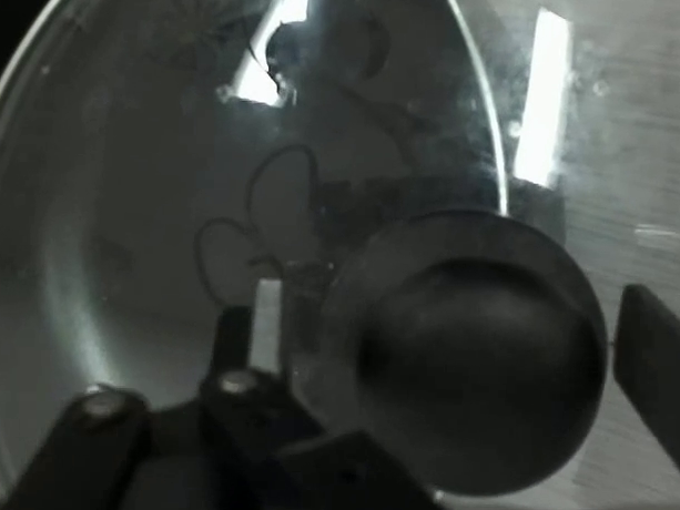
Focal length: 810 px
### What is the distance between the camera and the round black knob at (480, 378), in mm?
151

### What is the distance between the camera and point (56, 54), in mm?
193

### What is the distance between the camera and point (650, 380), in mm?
157

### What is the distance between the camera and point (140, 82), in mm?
197

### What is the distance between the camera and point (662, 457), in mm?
265

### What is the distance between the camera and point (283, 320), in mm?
143

